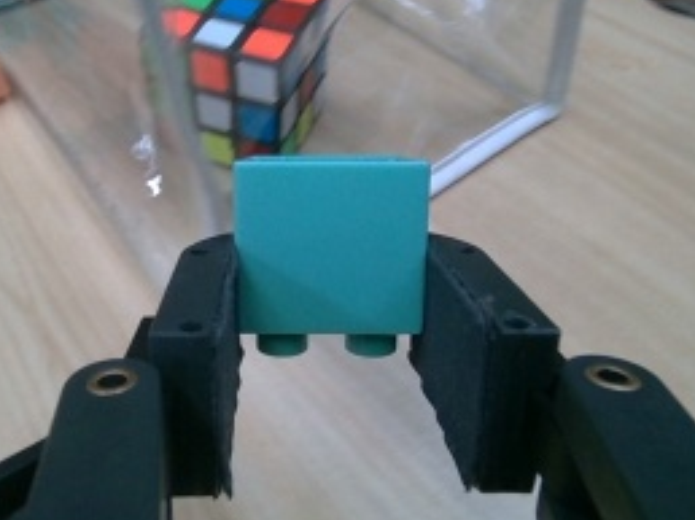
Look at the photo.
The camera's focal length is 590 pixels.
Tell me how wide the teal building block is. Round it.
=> 0.03 meters.
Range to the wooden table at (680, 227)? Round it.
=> 0.23 meters.
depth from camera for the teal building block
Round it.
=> 0.09 meters.
